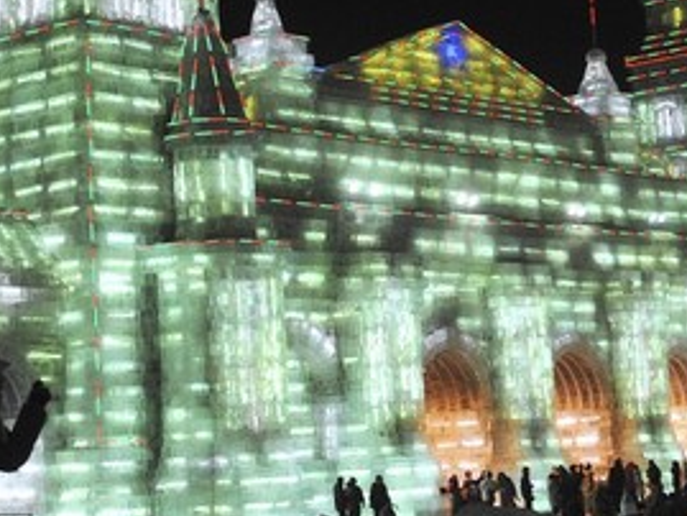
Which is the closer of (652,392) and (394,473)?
(394,473)

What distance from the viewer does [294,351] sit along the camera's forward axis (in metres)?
49.1

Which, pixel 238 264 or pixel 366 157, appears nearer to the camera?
pixel 238 264

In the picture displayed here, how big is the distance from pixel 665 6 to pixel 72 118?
29994 mm

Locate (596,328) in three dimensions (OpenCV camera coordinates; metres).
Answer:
(7.63, 2.11, 58.63)

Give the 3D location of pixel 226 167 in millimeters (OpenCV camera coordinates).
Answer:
(-2760, -2130, 44991)

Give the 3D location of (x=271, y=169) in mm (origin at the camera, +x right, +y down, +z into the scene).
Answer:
(-1856, -2288, 49765)

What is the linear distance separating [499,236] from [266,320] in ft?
40.7

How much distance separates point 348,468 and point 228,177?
28.2 feet

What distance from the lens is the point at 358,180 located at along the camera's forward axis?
52248mm

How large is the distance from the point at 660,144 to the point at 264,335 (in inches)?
1070

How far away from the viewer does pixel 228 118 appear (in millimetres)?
45129

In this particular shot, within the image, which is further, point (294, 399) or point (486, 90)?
point (486, 90)

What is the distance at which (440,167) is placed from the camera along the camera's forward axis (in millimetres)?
55145

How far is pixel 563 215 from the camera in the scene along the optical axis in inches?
2321

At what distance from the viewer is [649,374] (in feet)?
194

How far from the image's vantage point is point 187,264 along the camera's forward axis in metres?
44.8

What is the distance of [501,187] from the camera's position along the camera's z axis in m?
57.1

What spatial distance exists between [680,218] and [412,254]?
15168 mm

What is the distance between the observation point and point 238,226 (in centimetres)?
4479

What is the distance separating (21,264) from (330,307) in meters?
9.37
